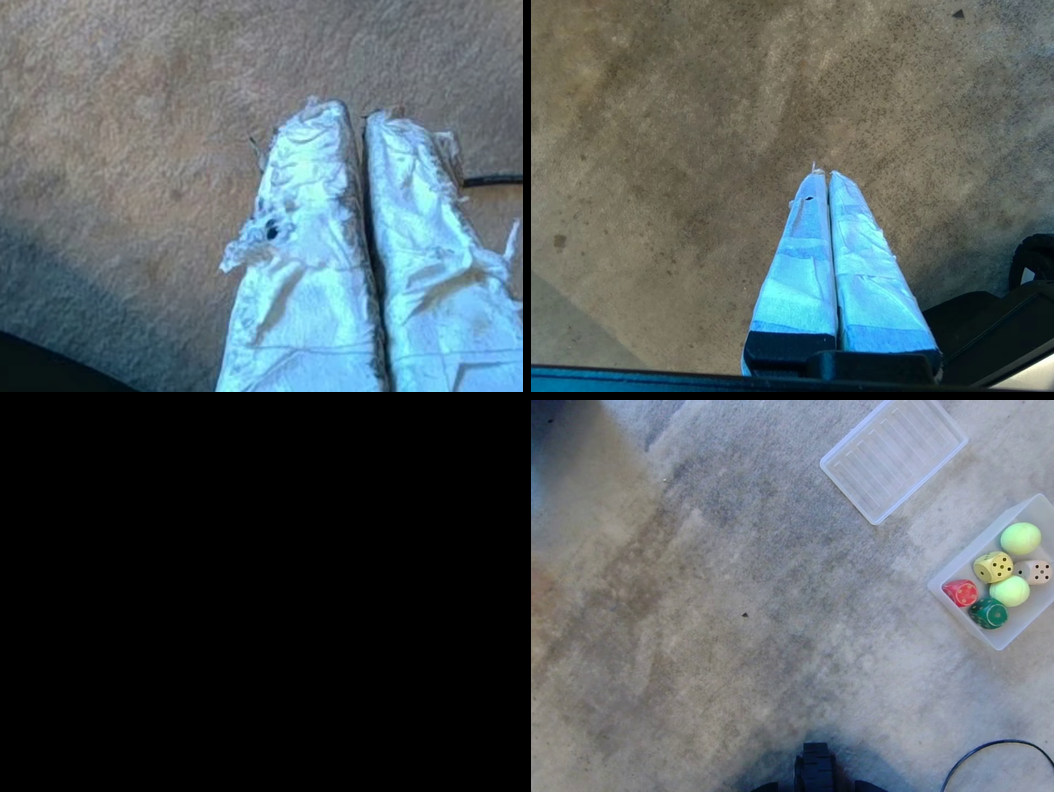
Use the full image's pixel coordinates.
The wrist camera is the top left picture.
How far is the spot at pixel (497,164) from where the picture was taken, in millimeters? 480 mm
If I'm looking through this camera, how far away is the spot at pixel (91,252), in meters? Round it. 0.51 m
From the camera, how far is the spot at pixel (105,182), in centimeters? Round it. 50 cm
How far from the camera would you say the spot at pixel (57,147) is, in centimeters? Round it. 49 cm
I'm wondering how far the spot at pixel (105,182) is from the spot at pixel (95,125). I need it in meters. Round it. 0.04 m
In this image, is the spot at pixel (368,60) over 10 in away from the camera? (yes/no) yes
